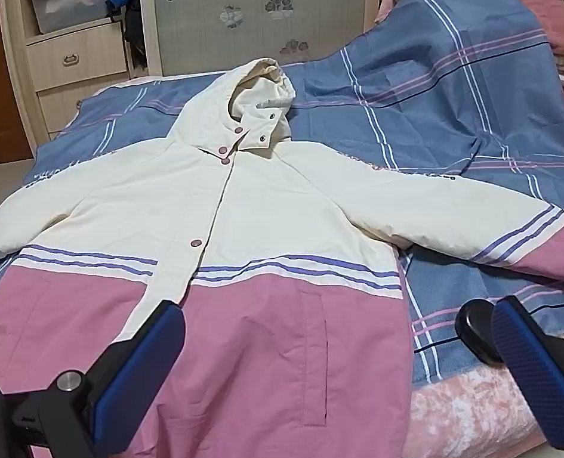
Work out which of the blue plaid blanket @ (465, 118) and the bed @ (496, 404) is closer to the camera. The bed
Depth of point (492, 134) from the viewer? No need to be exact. ~28 inches
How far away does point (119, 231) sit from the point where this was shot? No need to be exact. ~19 inches
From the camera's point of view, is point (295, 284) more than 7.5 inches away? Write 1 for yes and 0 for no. 1
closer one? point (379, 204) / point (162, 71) Point (379, 204)
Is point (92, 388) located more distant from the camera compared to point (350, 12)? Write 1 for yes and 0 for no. 0
